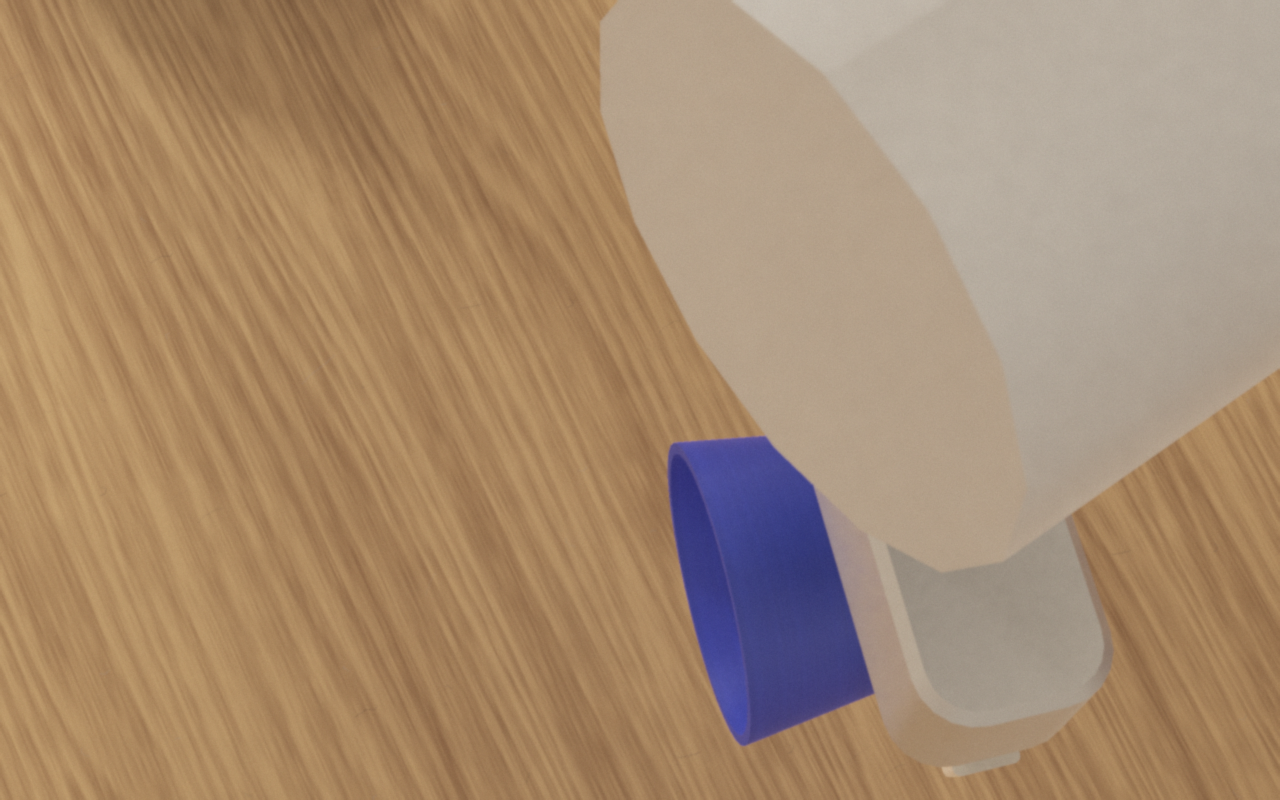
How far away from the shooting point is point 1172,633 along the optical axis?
29.96 inches

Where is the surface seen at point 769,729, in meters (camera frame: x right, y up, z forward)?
(0.034, -0.086, 0.608)

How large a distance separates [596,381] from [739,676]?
0.466 ft

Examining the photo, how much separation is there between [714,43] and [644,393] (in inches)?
16.18

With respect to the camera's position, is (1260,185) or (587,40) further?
(587,40)

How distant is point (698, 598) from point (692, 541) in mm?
16

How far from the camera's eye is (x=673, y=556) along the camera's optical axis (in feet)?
2.440

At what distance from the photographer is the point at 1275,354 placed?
0.375m

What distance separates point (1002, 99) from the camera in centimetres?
33.0

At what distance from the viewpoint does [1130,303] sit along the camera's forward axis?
33.8 cm

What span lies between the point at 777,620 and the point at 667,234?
19.8cm

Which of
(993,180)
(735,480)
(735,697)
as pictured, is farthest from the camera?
(735,697)

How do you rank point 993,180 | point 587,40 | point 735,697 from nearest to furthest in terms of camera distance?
point 993,180, point 735,697, point 587,40

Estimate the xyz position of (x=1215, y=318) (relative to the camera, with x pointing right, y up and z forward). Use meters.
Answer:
(0.086, 0.012, 0.351)

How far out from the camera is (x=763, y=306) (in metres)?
0.391

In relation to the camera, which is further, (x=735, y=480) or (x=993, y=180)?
(x=735, y=480)

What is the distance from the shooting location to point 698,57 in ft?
1.181

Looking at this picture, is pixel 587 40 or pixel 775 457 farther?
pixel 587 40

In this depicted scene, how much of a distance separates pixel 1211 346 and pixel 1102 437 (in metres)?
0.023

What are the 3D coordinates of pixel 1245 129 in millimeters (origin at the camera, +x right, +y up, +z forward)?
(88, 40, 342)

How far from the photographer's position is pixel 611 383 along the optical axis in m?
0.759

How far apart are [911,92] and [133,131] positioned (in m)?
0.481

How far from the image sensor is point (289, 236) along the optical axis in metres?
0.759
